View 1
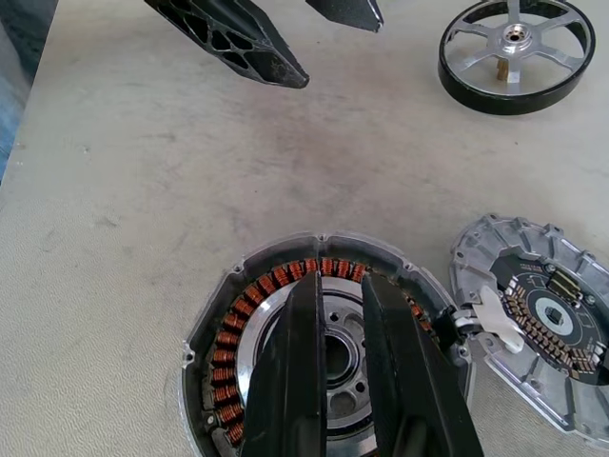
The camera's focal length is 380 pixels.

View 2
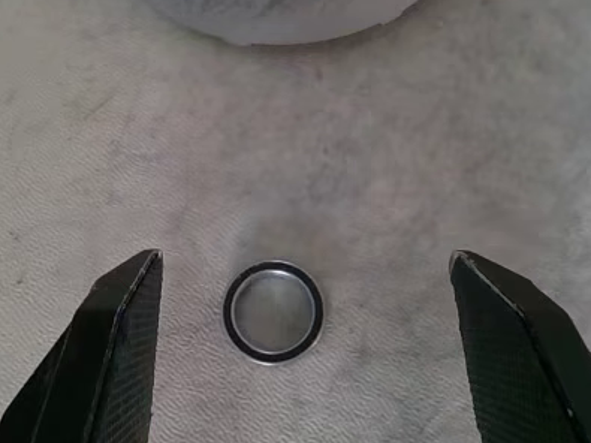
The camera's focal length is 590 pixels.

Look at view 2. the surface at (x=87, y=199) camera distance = 124 mm
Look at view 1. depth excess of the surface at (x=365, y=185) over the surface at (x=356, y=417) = 96 mm
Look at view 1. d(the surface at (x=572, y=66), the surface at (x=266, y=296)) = 213 mm
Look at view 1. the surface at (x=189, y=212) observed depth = 189 mm
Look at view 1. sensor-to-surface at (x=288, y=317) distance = 77 mm
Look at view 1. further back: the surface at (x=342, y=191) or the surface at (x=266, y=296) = The surface at (x=342, y=191)
